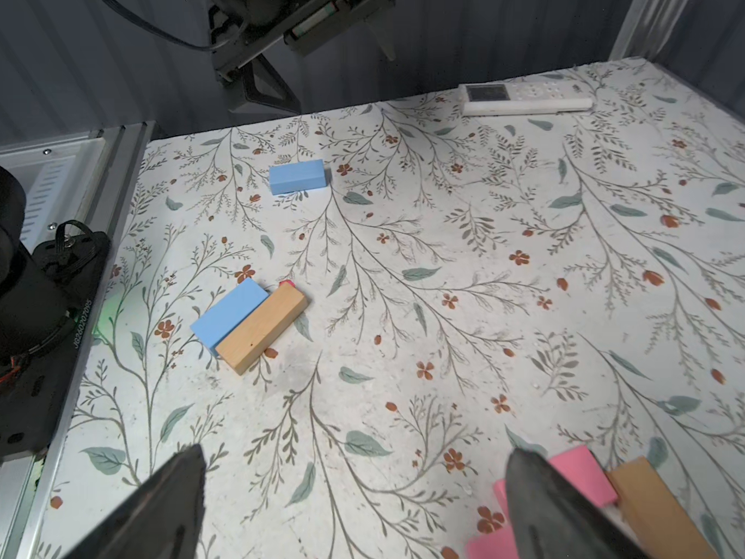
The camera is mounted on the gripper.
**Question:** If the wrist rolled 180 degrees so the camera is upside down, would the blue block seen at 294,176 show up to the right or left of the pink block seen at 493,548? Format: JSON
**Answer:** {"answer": "right"}

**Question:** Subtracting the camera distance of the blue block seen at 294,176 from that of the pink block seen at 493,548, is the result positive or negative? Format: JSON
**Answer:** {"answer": "negative"}

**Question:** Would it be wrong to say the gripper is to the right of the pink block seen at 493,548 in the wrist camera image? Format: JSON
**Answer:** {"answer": "yes"}

